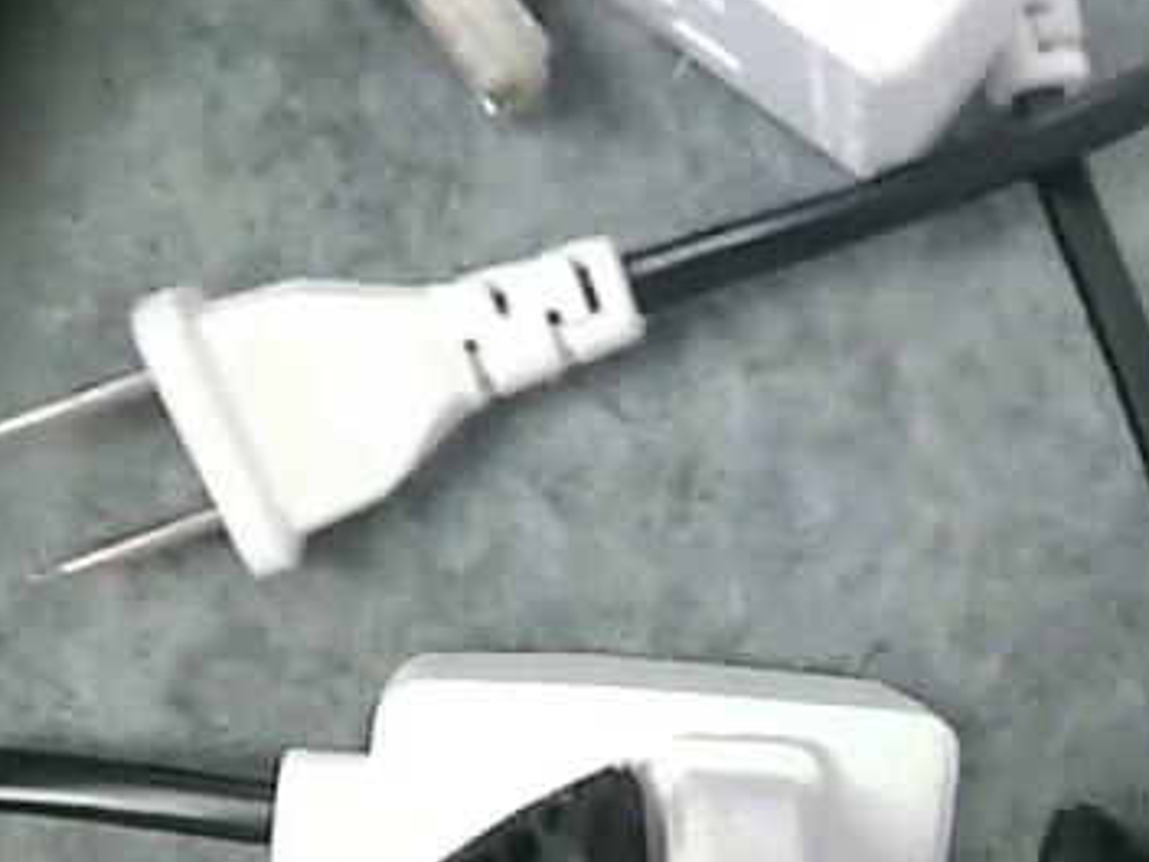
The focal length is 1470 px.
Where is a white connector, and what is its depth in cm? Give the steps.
Pixel: (308, 393)
Edge pixels: (258, 288), (390, 490)
Apparent span = sqrt((390 - 258)^2 + (490 - 288)^2) = 241 px
Physical span: about 2.0 cm
Depth = focal length * physical span / apparent span = 1470 * 2.0 / 241 = 12.2 cm
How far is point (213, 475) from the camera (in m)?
0.127
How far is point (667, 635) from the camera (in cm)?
14.2
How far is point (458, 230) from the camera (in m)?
0.133
